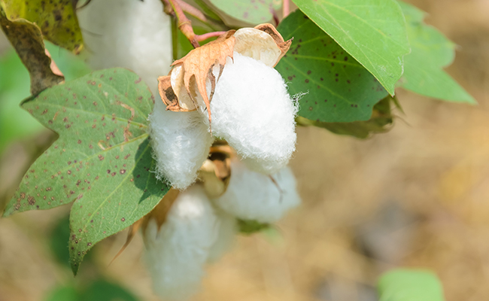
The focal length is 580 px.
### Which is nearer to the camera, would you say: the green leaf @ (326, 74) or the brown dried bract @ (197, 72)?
brown dried bract

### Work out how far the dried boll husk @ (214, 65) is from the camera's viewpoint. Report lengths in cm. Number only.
19

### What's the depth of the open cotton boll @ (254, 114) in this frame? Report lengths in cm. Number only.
19

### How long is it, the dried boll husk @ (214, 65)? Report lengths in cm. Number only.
4

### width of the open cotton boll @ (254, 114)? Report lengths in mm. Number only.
29

